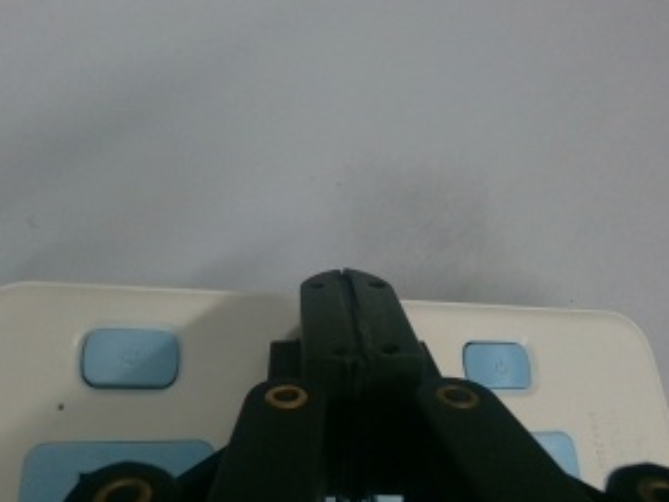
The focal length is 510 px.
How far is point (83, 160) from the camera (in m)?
0.145
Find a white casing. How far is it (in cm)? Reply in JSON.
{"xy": [592, 397], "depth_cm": 12.9}
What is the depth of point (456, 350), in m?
0.122
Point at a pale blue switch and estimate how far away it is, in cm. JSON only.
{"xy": [130, 355], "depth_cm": 10.1}
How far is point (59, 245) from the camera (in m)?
0.136
